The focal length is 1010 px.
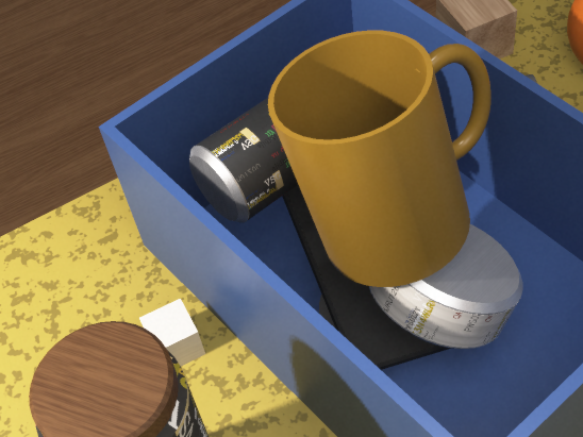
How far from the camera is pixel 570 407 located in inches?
18.68

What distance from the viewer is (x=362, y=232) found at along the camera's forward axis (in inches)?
19.99

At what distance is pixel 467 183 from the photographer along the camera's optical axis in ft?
2.252

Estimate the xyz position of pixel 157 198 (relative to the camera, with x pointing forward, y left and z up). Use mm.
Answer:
(584, 77, 12)

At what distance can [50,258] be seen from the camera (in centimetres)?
68.9

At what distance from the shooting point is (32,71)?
1.944 metres

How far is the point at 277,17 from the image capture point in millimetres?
633

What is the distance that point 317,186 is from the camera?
494 mm

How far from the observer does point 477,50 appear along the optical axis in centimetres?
59.8

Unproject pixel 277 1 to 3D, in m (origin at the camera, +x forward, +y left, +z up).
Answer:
(1.994, 0.028, 0.429)

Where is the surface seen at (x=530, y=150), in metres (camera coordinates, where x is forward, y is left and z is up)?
(0.611, -0.146, 0.042)

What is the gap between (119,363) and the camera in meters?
0.457

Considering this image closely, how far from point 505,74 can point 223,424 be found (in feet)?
0.869
